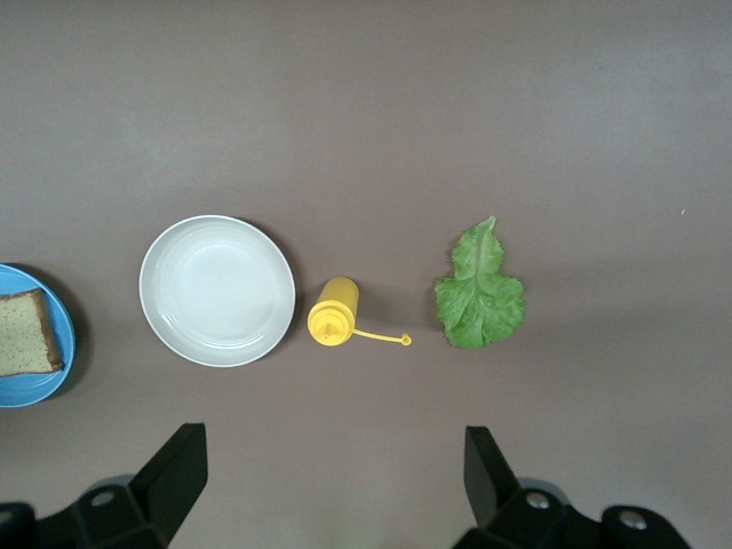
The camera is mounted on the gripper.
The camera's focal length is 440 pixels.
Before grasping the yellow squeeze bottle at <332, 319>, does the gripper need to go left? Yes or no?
Yes.
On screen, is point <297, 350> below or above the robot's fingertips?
Above.
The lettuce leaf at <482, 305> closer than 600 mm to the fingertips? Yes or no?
Yes.
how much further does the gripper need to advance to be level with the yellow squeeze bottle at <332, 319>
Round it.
Roughly 27 cm.
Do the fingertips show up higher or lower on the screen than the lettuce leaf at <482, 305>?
Lower.
